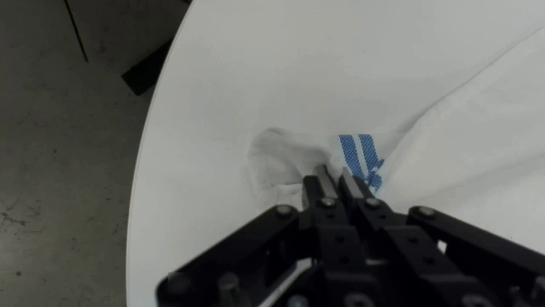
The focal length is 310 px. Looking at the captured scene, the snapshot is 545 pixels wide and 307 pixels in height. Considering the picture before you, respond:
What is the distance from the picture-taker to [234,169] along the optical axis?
0.814 feet

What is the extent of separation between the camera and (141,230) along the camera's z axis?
0.794 ft

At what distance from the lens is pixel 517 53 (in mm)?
273

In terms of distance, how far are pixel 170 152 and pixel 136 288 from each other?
10.9 centimetres

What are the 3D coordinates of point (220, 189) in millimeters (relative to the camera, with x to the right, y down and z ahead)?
(-41, 28, 247)

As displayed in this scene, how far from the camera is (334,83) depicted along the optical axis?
0.26 meters

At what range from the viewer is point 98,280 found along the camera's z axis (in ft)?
3.13

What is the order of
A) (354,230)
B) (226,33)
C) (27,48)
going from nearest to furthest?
(354,230) < (226,33) < (27,48)

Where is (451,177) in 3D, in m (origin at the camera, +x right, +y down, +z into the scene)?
(0.153, 0.019, 0.266)

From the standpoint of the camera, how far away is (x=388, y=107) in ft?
0.86

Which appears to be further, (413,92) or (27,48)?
(27,48)

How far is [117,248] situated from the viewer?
95.8cm

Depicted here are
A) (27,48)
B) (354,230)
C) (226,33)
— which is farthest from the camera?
(27,48)

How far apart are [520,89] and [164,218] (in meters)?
0.32

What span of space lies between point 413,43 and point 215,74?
0.549ft

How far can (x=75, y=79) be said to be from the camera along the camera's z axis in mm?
945

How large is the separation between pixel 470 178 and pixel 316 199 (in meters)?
0.20

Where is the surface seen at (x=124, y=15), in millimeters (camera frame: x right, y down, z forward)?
(-453, -423, 954)

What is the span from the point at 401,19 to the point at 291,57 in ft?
0.33

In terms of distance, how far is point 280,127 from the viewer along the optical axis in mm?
251

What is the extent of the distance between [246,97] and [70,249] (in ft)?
3.19

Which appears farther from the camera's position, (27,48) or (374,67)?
(27,48)

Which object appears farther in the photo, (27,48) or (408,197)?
(27,48)
